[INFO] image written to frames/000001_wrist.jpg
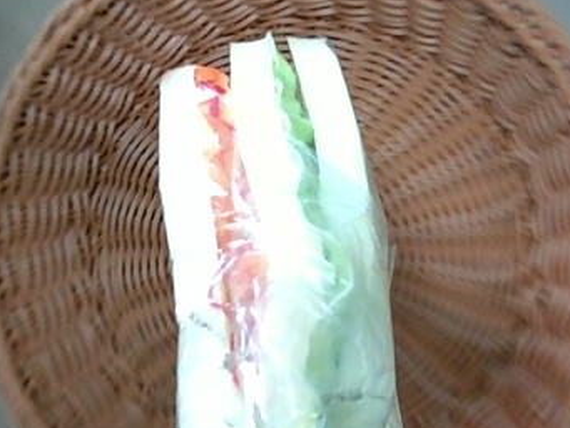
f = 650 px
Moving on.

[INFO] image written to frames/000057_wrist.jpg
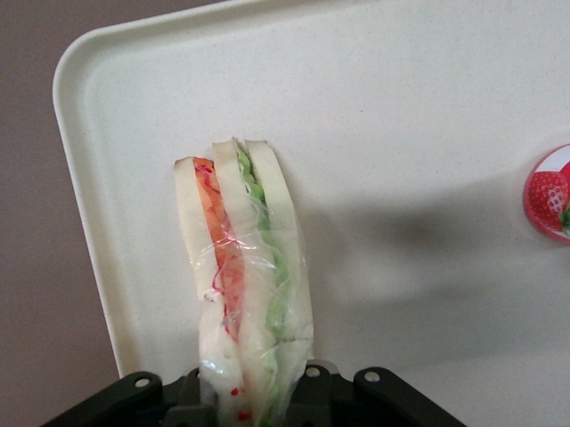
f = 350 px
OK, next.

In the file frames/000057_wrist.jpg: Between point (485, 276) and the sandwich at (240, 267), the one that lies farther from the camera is point (485, 276).
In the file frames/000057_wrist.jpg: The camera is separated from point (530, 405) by 7.4 inches.
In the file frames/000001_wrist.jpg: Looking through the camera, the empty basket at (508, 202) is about 11.8 inches away.
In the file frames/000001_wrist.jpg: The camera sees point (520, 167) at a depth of 11.6 inches.
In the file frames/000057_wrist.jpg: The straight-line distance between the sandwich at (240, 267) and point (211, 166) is 2.2 inches.
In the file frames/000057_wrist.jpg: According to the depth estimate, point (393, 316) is 7.4 inches from the camera.
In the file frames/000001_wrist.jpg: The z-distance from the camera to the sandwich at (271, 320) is 4.5 inches.
